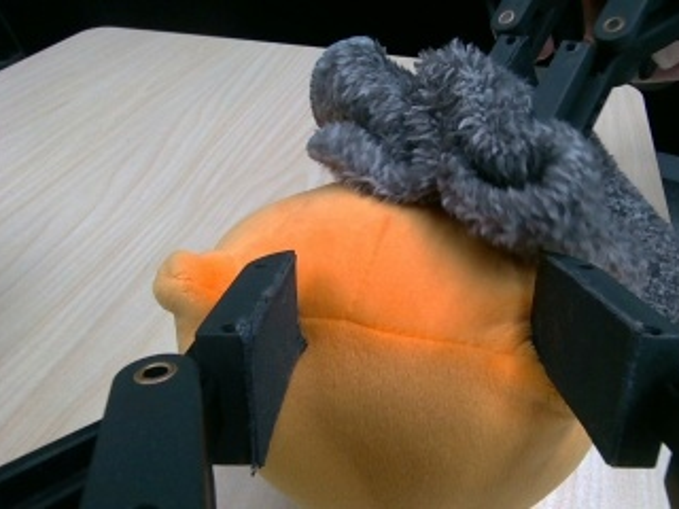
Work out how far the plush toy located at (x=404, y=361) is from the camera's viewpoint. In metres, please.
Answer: Somewhere near 0.087 m.
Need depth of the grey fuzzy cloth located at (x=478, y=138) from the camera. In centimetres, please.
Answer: I'd say 10.0 cm.
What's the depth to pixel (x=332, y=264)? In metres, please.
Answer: The camera is 0.097 m from pixel (x=332, y=264).
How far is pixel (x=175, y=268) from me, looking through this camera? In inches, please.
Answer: It's roughly 4.0 in from the lens.
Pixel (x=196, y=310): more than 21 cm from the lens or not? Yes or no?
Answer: no
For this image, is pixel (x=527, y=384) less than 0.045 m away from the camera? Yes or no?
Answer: no
